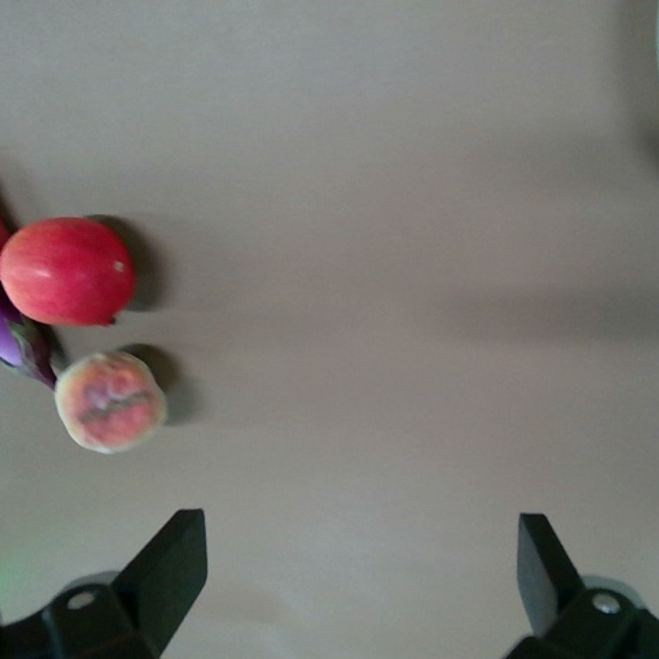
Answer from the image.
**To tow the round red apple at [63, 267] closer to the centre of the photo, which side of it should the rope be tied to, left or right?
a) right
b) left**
a

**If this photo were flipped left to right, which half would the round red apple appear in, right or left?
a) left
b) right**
b

